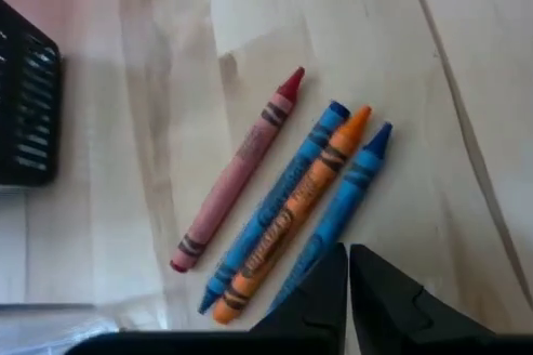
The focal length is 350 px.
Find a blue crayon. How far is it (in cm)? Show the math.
Position in the image: (336, 114)
Opposite edges: (199, 308), (342, 105)
Size in pixels = √((342 - 199)² + (308 - 105)²) = 248 px
True size ≈ 9.1 cm
Depth = focal length × true size / size in pixels = 350 × 9.1 / 248 = 12.8 cm
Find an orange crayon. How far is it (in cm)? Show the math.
Position in the image: (327, 167)
Opposite edges: (218, 320), (368, 107)
Size in pixels = √((368 - 218)² + (320 - 107)²) = 261 px
True size ≈ 9.1 cm
Depth = focal length × true size / size in pixels = 350 × 9.1 / 261 = 12.2 cm
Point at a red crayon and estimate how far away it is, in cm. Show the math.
Position in the image: (235, 174)
Opposite edges: (176, 270), (302, 68)
Size in pixels = √((302 - 176)² + (270 - 68)²) = 238 px
True size ≈ 9.3 cm
Depth = focal length × true size / size in pixels = 350 × 9.3 / 238 = 13.7 cm
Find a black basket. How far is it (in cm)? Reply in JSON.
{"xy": [14, 55], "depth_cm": 17.7}
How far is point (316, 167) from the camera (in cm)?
11.8
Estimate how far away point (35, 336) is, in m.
0.175
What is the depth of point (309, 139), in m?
0.121
